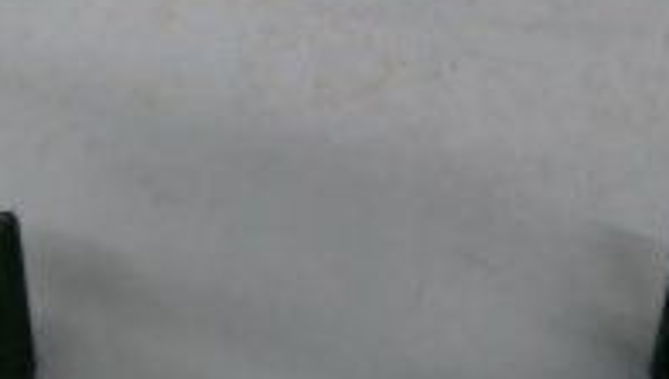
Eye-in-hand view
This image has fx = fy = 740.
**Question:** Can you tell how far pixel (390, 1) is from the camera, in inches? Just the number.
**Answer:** 5.2

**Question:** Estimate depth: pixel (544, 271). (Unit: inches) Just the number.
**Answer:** 4.3

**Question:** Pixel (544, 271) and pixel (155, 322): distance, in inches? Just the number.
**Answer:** 2.2

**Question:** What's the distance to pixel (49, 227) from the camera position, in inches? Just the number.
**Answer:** 4.2

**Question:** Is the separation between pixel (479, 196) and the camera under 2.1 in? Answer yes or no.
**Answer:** no

